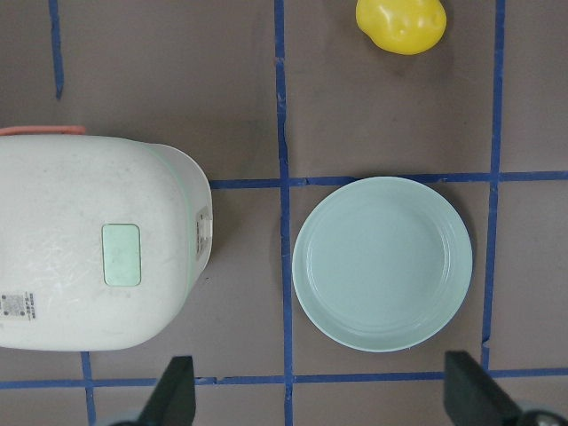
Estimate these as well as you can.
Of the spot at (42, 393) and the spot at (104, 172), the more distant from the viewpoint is the spot at (42, 393).
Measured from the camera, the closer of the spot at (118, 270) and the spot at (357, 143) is the spot at (118, 270).
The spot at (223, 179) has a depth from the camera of 47.0 centimeters.
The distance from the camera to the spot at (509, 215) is 47.6 centimeters.
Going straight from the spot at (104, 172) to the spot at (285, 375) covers 34.1 centimeters.
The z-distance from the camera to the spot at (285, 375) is 50.5 centimeters.
